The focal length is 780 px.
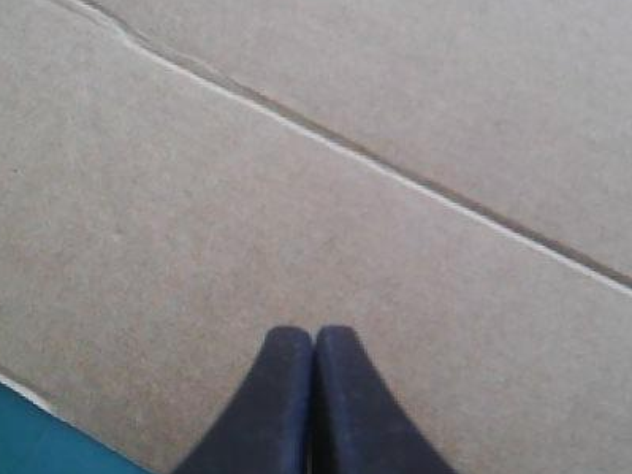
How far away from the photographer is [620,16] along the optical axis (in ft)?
0.74

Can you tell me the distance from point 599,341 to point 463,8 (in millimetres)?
100

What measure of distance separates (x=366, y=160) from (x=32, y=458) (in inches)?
4.64

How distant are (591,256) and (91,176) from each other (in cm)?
13.9

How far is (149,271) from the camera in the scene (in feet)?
0.71

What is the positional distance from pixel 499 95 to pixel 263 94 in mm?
67

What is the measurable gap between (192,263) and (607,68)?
0.13 m

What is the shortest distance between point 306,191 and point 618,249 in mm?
85

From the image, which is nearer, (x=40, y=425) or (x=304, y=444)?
(x=304, y=444)

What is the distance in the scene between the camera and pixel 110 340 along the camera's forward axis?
211 mm

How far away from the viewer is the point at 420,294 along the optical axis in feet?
0.69

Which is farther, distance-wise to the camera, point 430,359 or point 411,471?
point 430,359

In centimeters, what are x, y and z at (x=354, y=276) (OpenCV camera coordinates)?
(1.0, 1.1, 21.3)

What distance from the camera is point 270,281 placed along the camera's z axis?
0.21 meters

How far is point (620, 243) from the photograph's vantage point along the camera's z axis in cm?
21.3

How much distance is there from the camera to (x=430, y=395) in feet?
0.68

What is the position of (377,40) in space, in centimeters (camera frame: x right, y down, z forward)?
(1.8, -5.7, 22.5)

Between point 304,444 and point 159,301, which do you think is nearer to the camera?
point 304,444

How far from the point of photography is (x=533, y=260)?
213 millimetres

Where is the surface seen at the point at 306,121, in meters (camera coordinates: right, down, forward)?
(-0.003, -0.033, 0.222)

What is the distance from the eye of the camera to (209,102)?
22.3cm
